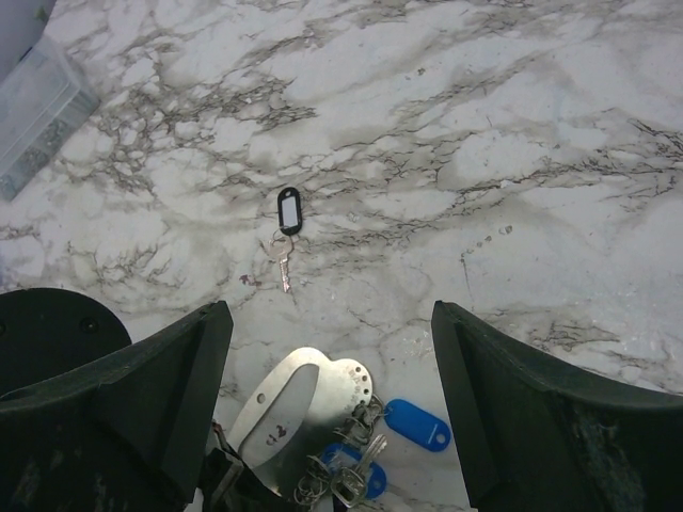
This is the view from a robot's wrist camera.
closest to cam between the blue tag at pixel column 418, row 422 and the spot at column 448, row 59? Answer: The closer one is the blue tag at pixel column 418, row 422.
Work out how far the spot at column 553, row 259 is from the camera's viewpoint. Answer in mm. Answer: It's roughly 287 millimeters from the lens.
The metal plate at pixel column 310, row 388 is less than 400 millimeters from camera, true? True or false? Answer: true
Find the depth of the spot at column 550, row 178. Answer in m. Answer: Estimated at 0.303 meters.
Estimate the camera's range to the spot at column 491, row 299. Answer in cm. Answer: Maybe 29.6 centimeters.
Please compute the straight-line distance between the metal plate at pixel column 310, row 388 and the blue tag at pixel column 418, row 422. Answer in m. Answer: That's roughly 0.089 meters.
